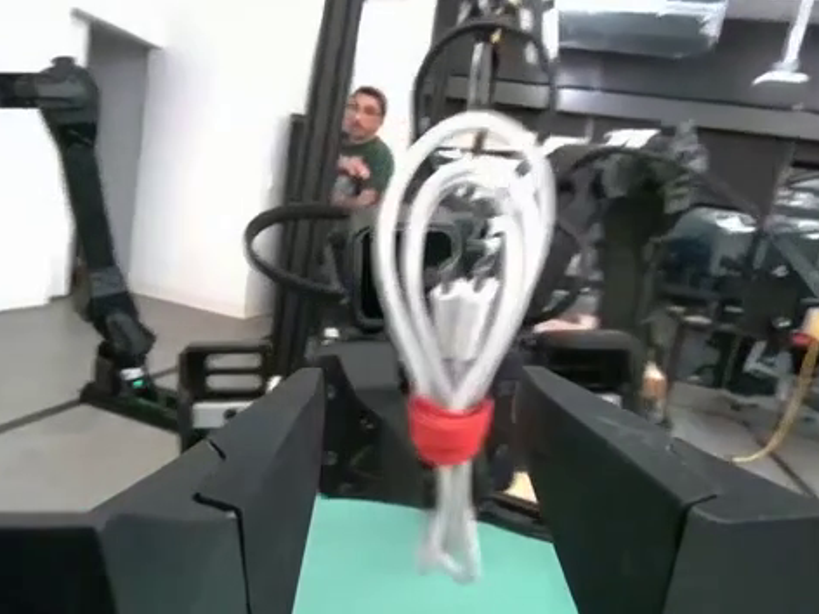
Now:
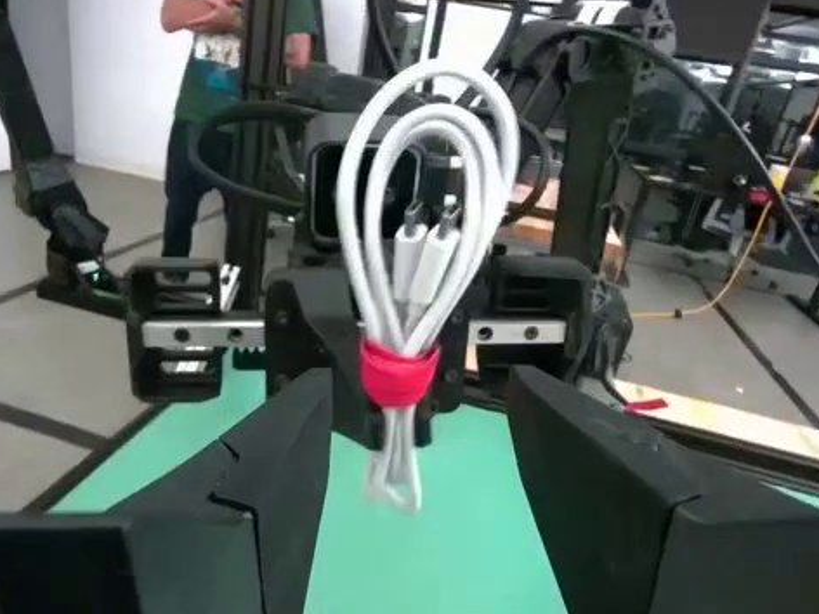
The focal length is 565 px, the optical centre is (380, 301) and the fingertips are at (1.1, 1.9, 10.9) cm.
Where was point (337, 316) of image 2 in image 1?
[384, 387]
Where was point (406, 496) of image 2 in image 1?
[463, 564]
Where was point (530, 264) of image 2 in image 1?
[575, 337]
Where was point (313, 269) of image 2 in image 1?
[358, 343]
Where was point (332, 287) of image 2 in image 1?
[378, 359]
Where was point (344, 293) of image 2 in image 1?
[390, 365]
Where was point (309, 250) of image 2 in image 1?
[355, 331]
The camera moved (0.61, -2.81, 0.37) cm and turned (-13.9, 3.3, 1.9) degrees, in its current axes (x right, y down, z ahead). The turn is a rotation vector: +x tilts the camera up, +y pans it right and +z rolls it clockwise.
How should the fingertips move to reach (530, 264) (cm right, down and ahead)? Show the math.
In image 1: (575, 337)
Lens distortion: small
Without the rotation = (575, 337) rotated by (13.9, -3.3, -1.9) degrees = (541, 193)
Shift in y = 193 - 264 = -71 px
Pixels from centre = 193 - 301 = -108 px
Depth = (focal length · move down - pixels from centre · move ahead) / shift = (565 · (-2.81) - (-108) · 0.37) / (-71) = (-1587.65 - (-39.96)) / (-71) = -1547.69 / (-71) = 21.8 cm
Right of the camera = (x - centre x) · depth / focal length = (530 - 380) · 21.8 / 565 = 5.8 cm
Down from the camera = (y - centre y) · depth / focal length = (264 - 301) · 21.8 / 565 = -1.4 cm
Offset = (right, down, depth) - fingertips = (5.8, -1.4, 21.8) - (1.1, 1.9, 10.9) = (4.7, -3.3, 10.9) cm
Between the fingers? no
